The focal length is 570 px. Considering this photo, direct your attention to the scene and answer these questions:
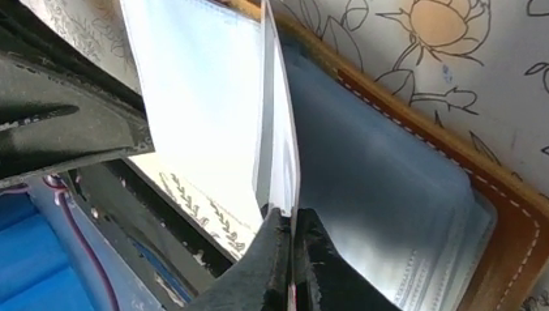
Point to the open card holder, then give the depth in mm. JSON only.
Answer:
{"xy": [398, 188], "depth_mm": 125}

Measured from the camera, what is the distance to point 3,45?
0.209m

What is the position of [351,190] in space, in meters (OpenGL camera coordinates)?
(0.019, -0.008, -0.138)

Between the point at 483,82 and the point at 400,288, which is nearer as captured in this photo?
the point at 483,82

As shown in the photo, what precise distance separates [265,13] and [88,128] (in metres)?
0.114

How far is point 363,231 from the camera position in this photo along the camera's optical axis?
0.461 feet

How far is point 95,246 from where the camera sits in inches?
22.29

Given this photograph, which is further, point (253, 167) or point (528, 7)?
point (253, 167)

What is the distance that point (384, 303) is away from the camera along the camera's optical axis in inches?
3.39

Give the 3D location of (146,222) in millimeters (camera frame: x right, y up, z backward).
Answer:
(-81, -43, -363)

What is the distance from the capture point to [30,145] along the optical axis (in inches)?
9.16

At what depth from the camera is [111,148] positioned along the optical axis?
0.760 ft

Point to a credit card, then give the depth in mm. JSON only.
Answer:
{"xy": [277, 120], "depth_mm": 153}

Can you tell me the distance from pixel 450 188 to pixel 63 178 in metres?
0.444

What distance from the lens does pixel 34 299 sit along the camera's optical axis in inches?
30.53

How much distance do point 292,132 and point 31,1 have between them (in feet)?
0.869

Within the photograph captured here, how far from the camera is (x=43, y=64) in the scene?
21.5 cm

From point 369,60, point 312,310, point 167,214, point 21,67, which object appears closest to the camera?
point 312,310

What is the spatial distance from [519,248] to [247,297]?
0.189 ft
